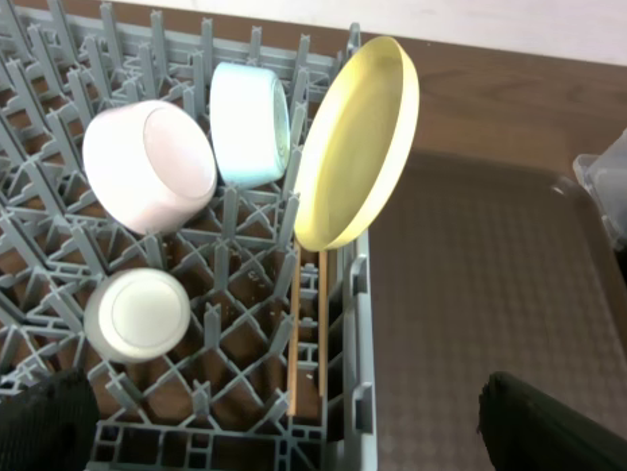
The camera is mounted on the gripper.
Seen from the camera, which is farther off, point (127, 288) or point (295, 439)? Point (295, 439).
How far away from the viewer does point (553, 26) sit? 67.1 centimeters.
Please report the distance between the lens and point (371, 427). 27.4 centimeters.
